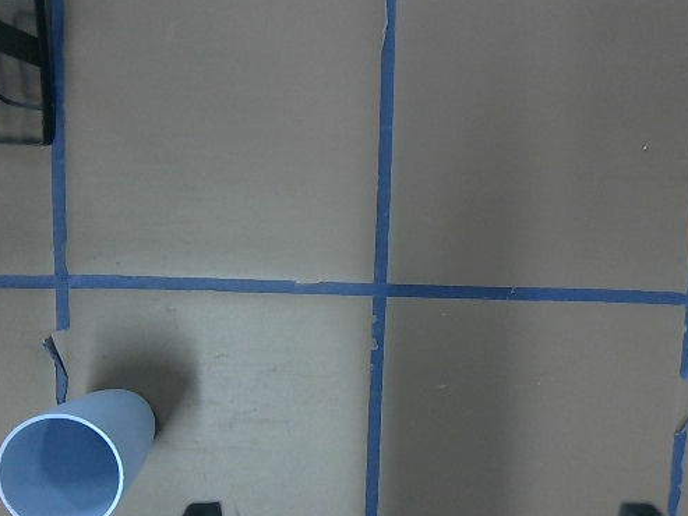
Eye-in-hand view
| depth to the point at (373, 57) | 48 cm. |
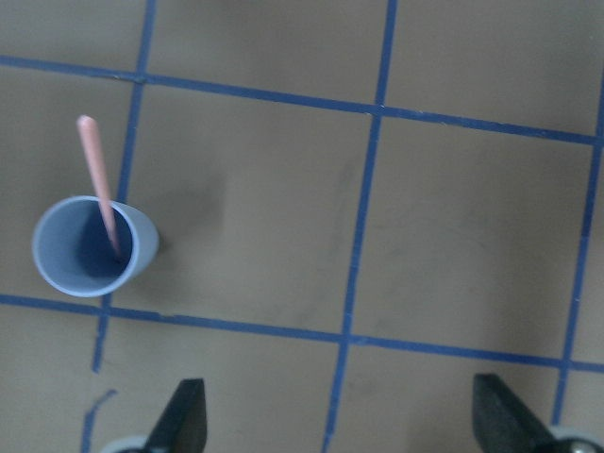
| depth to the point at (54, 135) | 44 cm. |
